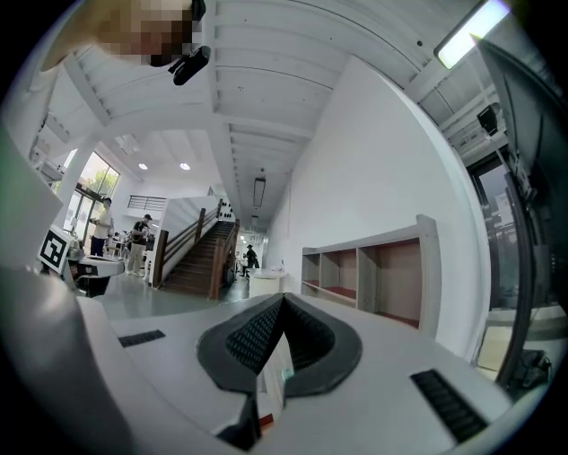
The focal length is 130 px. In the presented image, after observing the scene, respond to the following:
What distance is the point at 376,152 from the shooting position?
0.559m

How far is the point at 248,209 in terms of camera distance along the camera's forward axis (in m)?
4.440

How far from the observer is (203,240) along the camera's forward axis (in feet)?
14.883

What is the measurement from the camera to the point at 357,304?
17.12 inches

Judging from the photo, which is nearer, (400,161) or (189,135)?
(400,161)

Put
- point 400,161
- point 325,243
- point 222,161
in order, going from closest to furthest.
point 400,161 < point 325,243 < point 222,161

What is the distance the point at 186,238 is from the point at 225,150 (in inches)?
123.33

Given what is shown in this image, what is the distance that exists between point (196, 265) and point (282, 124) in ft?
12.354

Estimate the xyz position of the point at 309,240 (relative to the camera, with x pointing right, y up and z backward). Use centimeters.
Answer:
(24.9, -12.5, -132.3)

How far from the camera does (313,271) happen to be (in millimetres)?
1058

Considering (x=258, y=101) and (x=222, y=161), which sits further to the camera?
(x=222, y=161)

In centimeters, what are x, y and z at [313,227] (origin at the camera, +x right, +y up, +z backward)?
(27.9, 0.0, -125.3)

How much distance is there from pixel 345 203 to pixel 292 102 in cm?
138.1

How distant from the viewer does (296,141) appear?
184.4 cm

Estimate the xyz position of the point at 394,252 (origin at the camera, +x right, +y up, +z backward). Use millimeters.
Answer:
(439, -101, -446)

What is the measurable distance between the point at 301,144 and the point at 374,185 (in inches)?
67.52

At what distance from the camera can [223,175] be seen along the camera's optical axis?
2409 mm

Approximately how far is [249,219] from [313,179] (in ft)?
13.974

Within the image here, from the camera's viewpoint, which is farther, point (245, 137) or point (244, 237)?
point (244, 237)

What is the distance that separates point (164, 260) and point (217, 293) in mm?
1554

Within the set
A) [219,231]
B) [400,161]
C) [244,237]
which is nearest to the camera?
[400,161]

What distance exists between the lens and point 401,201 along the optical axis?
1.418ft

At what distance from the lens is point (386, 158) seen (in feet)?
1.646
